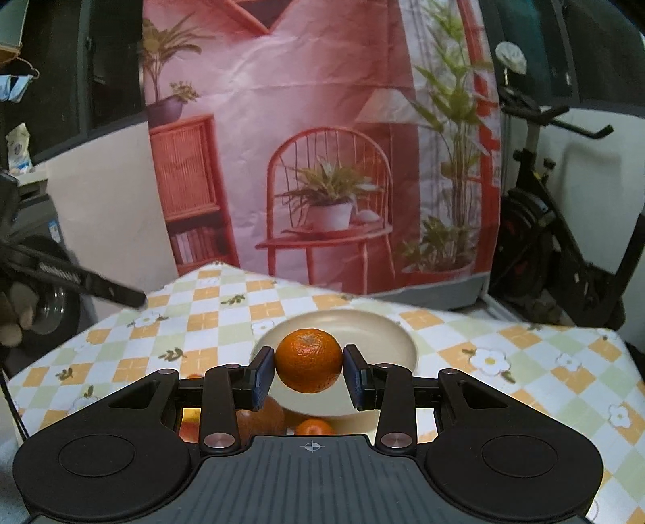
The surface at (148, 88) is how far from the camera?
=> about 67.3cm
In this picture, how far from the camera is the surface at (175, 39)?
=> about 62.1cm
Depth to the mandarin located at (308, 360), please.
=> about 12.9cm
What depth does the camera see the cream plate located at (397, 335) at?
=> about 36.7cm
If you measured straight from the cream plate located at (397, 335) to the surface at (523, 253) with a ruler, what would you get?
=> about 101.9cm
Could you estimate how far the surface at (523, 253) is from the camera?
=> about 100.5cm
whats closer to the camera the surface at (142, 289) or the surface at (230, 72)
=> the surface at (230, 72)
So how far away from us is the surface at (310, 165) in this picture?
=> about 86.8cm
